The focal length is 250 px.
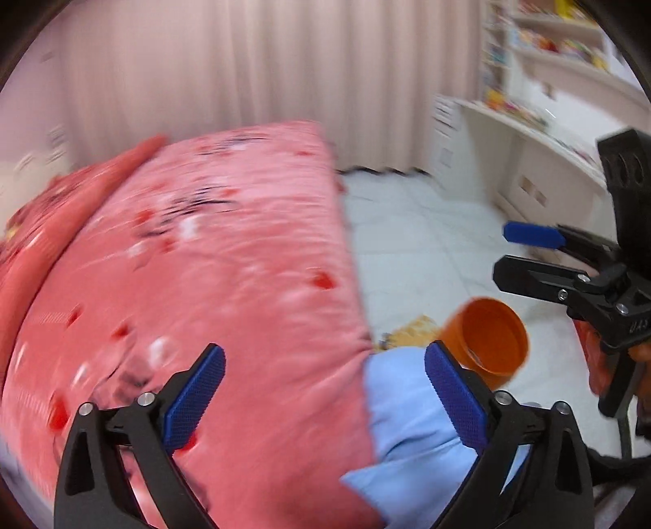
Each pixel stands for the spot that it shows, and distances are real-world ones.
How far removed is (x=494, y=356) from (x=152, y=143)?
6.185ft

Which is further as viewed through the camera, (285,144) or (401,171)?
(401,171)

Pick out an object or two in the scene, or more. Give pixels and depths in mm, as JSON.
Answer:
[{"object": "puzzle foam mat", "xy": [411, 329], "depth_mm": 861}, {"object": "orange trash bucket", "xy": [494, 346], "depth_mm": 583}, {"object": "light blue trouser leg", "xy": [411, 411], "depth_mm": 231}]

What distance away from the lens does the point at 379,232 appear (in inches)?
51.14

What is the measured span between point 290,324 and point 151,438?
0.28 metres

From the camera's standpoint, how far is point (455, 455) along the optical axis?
16.7cm

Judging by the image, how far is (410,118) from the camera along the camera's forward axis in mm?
1462

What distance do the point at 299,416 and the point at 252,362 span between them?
0.283 feet

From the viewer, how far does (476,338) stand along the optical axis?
2.137 feet

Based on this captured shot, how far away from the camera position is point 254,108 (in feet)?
4.20

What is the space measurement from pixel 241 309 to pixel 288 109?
1.58 meters

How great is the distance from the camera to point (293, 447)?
0.22 metres

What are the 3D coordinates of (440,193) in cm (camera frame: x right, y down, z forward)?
(82.3, -60.6, 154.2)

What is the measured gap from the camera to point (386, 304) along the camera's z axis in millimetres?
977

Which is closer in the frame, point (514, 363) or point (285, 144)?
point (514, 363)

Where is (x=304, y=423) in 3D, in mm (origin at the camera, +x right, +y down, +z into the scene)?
(-20, 154, 237)

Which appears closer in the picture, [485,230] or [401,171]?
[485,230]

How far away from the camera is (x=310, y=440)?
223 mm
